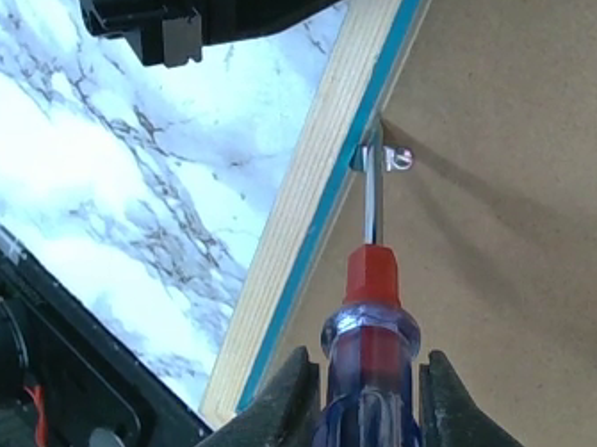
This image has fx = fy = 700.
<question>Please report the distance between the lens and point (147,72).</question>
<answer>Roughly 11.1 inches.</answer>
<question>Tell me the distance from the viewpoint to point (350,75).</question>
<answer>Roughly 7.9 inches.</answer>
<question>Estimate the camera's range to point (451,446).</question>
<answer>Roughly 3.4 inches.</answer>
<question>Is point (239,303) located more distant from the camera compared to point (449,81)?</question>
<answer>Yes.</answer>
<question>From where this photo was taken, how far away is point (18,319)?</question>
<answer>Roughly 14.0 inches.</answer>
<question>Give me the range from the camera to point (145,207).</question>
<answer>Roughly 11.8 inches.</answer>
<question>Estimate the real-world distance between point (449,81) and point (239,303).</question>
<answer>Roughly 4.3 inches.</answer>
